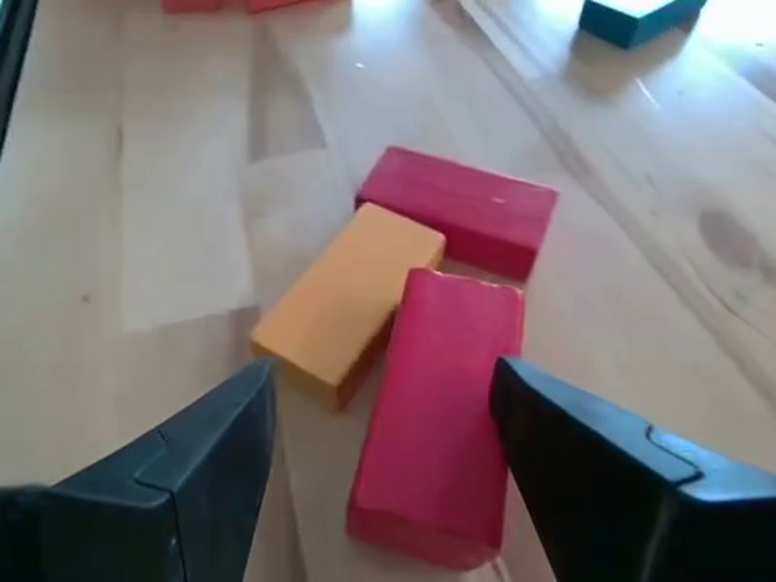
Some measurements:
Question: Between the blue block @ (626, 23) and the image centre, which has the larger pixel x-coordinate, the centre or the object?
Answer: the object

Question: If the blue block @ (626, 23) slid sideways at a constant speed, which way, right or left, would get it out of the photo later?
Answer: left

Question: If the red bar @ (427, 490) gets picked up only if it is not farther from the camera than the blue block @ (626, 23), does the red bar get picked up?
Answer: yes

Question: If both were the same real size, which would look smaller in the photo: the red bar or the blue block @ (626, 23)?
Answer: the blue block

